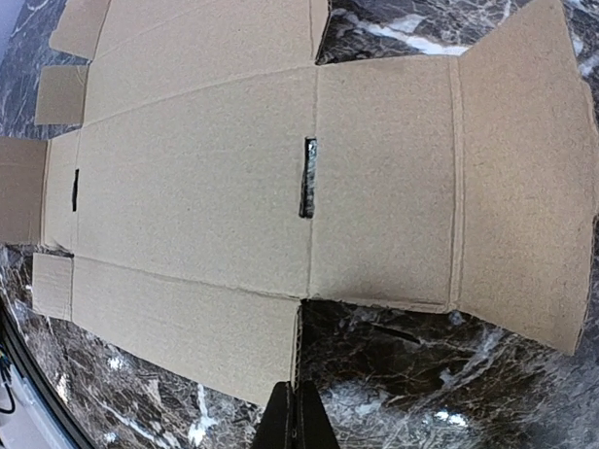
> Check: the spot at pixel 471,155 nearer than 6 in to camera? Answer yes or no.
yes
> Where along the depth axis is the spot at pixel 408,60, counting from the camera, in inches?
4.2 in
> What's the depth to the spot at pixel 87,403, in inches?
8.1 in
> What is the distance between the camera and the spot at pixel 53,303, in inches?
8.0 in
> For the log: distance between the spot at pixel 140,57 and the spot at pixel 87,403, in inches?
10.4 in
